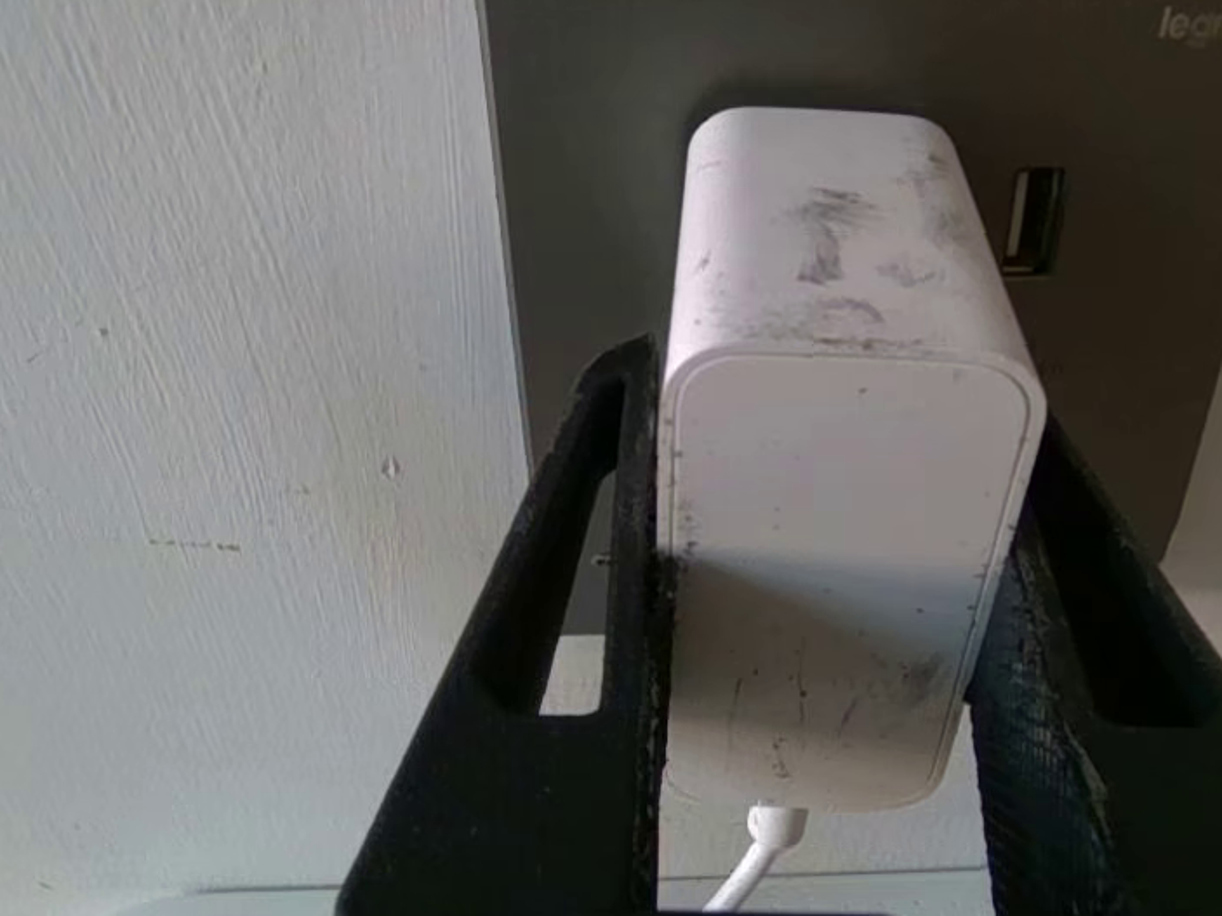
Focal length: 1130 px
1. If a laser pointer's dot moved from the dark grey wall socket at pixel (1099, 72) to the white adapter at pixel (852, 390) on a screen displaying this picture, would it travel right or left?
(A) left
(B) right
A
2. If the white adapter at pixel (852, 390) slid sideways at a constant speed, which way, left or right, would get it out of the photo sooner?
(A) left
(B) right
B
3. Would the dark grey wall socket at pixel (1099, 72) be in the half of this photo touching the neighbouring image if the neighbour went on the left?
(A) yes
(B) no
B
